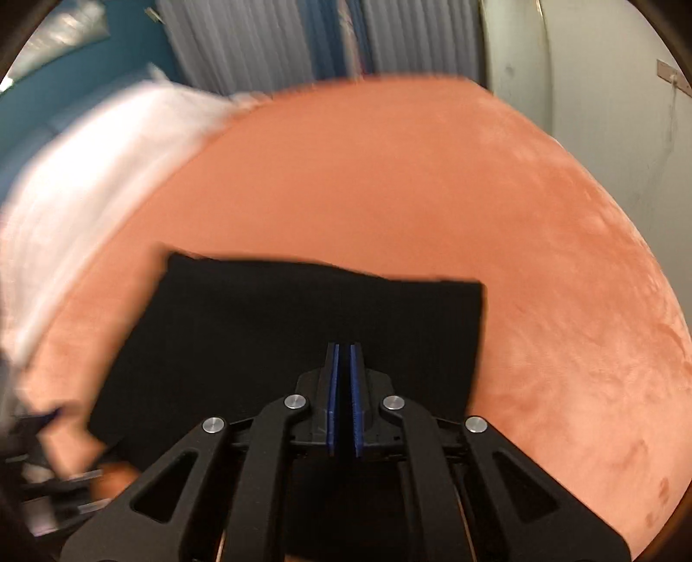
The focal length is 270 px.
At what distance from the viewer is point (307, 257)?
0.27 meters

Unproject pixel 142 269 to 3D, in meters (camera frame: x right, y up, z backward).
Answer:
(-0.307, 0.021, -0.320)

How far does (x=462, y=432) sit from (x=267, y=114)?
40.56 inches

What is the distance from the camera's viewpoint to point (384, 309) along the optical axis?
155 mm

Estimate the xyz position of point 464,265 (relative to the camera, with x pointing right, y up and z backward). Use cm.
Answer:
(11.5, 1.6, -23.6)

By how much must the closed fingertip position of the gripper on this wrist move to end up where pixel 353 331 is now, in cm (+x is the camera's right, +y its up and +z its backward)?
(0.5, 0.9, -2.2)

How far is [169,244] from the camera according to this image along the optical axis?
13.55 inches

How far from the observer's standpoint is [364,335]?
0.487 ft

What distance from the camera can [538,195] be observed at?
287 mm

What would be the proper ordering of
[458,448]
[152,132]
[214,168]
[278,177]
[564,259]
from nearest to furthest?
[458,448] → [564,259] → [278,177] → [214,168] → [152,132]

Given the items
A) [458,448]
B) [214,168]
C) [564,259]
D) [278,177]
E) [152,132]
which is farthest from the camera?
[152,132]

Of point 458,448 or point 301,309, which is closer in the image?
point 458,448

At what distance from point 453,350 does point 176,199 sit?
55.4 centimetres

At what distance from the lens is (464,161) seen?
1.178ft

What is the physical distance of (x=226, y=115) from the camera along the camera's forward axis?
1024 mm

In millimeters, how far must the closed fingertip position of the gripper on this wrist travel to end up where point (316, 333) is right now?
32

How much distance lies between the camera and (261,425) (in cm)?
6.5

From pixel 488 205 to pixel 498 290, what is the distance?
13.1 cm

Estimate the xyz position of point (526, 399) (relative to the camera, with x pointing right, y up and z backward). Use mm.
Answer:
(137, -87, -150)

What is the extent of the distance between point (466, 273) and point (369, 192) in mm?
170

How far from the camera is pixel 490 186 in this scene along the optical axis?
30.9 centimetres

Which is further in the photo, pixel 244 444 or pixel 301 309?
pixel 301 309

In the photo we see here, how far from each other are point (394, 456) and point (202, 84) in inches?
105.25

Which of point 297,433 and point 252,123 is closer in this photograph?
point 297,433

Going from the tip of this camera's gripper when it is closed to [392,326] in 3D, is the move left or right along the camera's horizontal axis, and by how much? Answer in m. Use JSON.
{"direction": "right", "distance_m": 0.027}

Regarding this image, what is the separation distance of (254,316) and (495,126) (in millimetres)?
630

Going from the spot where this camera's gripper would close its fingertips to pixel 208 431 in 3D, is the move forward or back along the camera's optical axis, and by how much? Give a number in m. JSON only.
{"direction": "back", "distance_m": 0.070}
